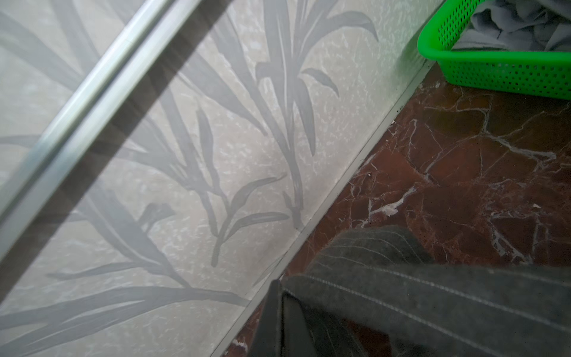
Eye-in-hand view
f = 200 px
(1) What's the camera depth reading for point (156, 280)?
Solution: The depth is 33.3 cm.
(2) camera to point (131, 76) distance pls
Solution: Its depth is about 20.2 cm.
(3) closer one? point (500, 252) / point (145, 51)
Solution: The nearer one is point (145, 51).
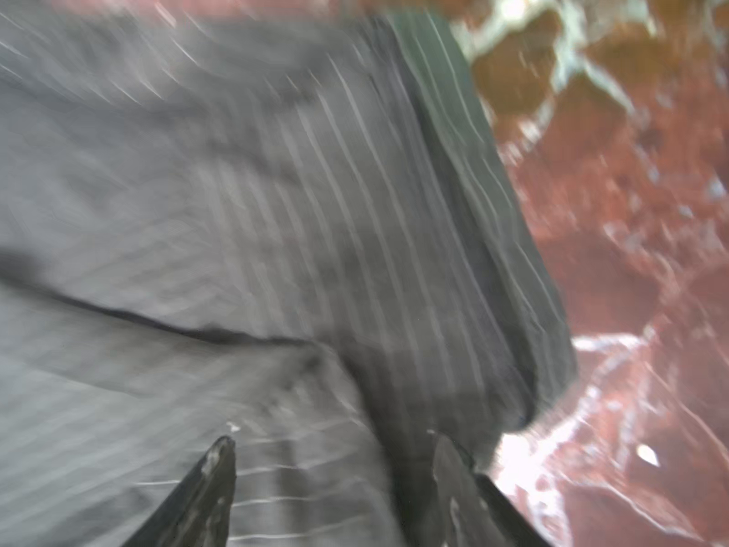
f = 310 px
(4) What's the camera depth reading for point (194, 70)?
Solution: The depth is 16.0 cm.
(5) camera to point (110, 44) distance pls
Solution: Its depth is about 16.3 cm.
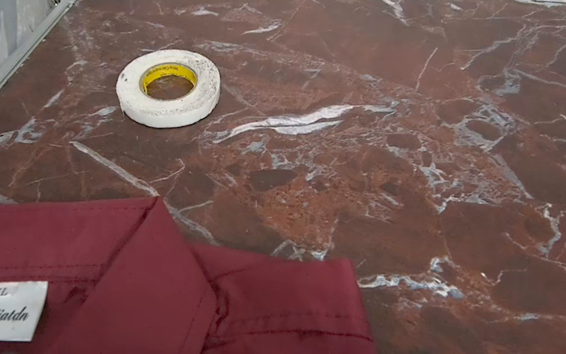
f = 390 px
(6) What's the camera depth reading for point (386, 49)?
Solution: The depth is 32.4 cm.
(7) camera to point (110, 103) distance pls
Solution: Its depth is about 25.7 cm.
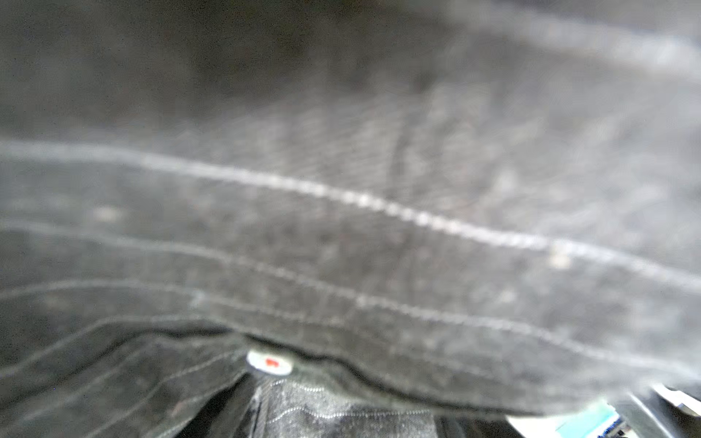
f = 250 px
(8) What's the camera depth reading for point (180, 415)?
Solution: The depth is 8.1 cm.
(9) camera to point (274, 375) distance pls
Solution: Its depth is about 7.8 cm.
